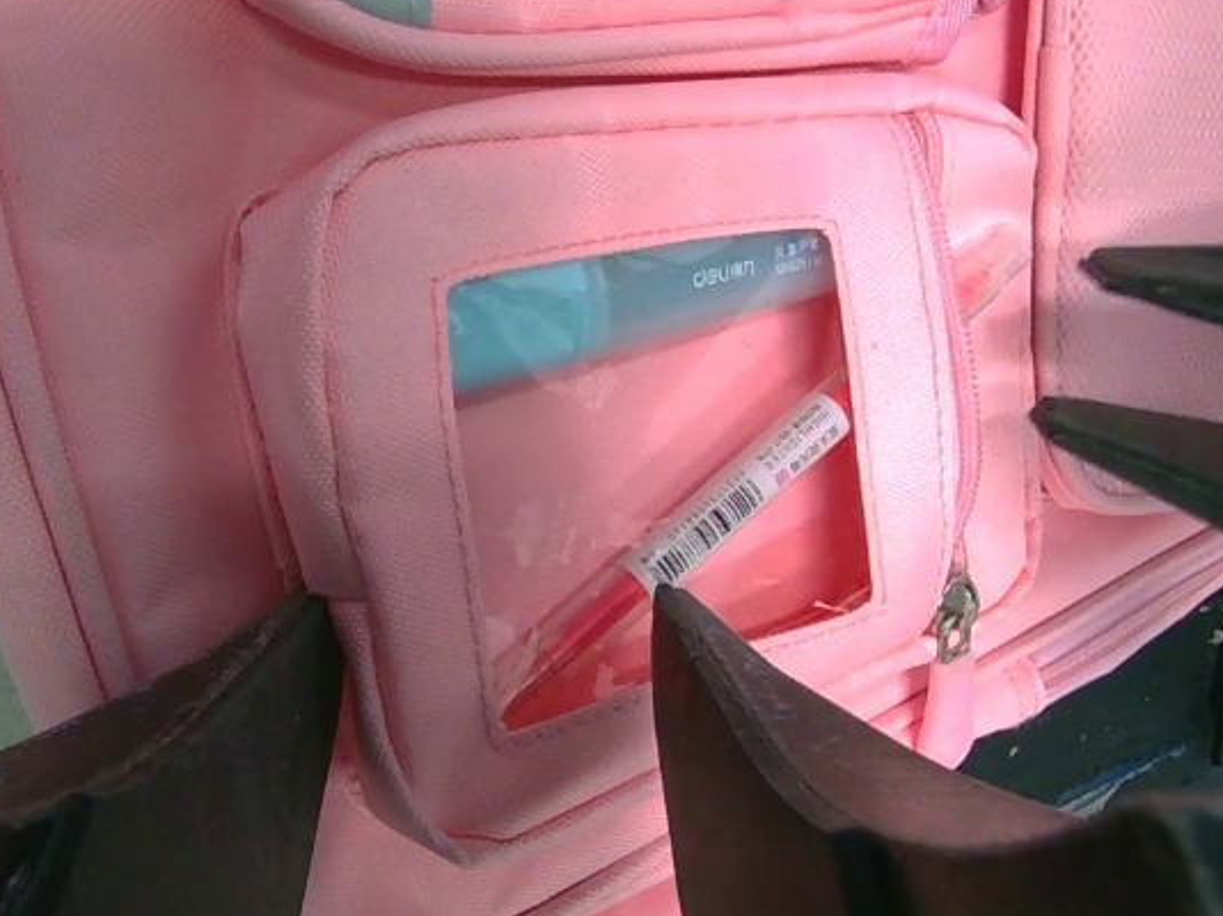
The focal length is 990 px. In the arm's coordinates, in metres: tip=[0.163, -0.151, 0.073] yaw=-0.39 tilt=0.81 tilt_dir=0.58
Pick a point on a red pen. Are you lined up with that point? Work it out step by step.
Red pen: at (715, 532)
Going straight down, the gripper lands at: (497, 603)
Gap right in the image: about 0.039 m
Gap up in the image: about 0.007 m
Image right, in the arm's axes = (cos(yaw), sin(yaw)) = (cos(-0.39), sin(-0.39)) = (0.925, -0.380)
Image up, in the arm's axes = (-sin(yaw), cos(yaw)) = (0.380, 0.925)
Move = gap right * image right + gap up * image up = 0.039 * (0.925, -0.380) + 0.007 * (0.380, 0.925) = (0.039, -0.008) m
New position = tip + move = (0.163, -0.151) + (0.039, -0.008) = (0.202, -0.159) m
Distance to move = sqrt(0.039^2 + (-0.008)^2) = 0.040 m
Lined up (within 0.02 m)? 0.040 >= 0.02, so no
